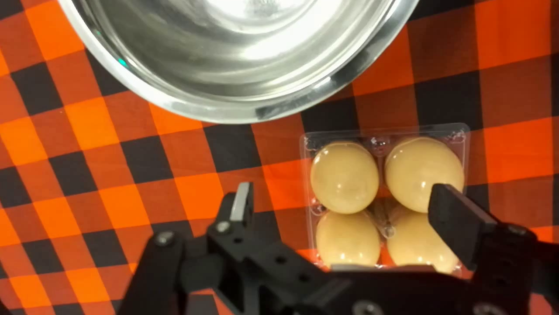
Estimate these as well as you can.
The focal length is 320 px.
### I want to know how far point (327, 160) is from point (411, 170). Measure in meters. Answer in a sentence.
Taking depth into account, point (327, 160) and point (411, 170) are 0.050 m apart.

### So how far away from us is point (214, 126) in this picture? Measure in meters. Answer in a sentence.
Point (214, 126) is at a depth of 0.260 m.

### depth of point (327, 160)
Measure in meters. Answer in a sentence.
Point (327, 160) sits 0.202 m from the camera.

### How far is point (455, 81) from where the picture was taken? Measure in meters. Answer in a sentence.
Measured from the camera, point (455, 81) is 0.215 m away.

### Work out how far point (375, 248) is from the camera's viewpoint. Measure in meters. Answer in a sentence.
In camera coordinates, point (375, 248) has a depth of 0.210 m.

